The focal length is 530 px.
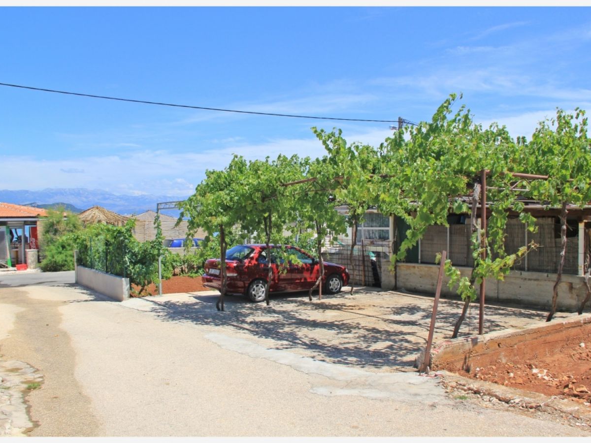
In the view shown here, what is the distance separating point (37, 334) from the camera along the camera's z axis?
1049 cm

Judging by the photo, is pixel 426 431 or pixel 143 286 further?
pixel 143 286

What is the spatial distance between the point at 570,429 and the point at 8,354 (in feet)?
27.4

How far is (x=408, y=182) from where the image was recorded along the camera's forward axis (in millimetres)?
8182

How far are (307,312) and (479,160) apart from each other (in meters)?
6.64

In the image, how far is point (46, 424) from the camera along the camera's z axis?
5552 millimetres

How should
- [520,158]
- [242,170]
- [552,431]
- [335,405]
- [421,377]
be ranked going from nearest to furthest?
1. [552,431]
2. [335,405]
3. [421,377]
4. [520,158]
5. [242,170]

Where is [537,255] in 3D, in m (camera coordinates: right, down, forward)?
(6.48, 0.90, 14.13)

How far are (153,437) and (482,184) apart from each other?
5670mm

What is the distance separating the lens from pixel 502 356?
7.83 m

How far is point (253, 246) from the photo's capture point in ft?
48.2

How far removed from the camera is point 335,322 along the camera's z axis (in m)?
11.7

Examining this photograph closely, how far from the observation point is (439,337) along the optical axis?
9.99 meters

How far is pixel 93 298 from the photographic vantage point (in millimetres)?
16059

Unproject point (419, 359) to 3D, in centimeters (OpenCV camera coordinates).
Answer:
(178, 197, 752)

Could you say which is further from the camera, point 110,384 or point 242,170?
point 242,170

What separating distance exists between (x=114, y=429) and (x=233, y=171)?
829 centimetres

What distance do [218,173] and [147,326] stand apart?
401 centimetres

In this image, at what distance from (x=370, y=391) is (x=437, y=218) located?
9.57ft

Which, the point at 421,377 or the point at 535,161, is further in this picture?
the point at 535,161

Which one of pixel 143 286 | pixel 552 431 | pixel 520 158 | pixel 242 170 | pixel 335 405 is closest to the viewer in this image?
pixel 552 431

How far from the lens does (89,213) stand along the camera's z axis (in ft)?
110

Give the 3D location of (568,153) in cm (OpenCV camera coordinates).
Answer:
(478, -119, 924)
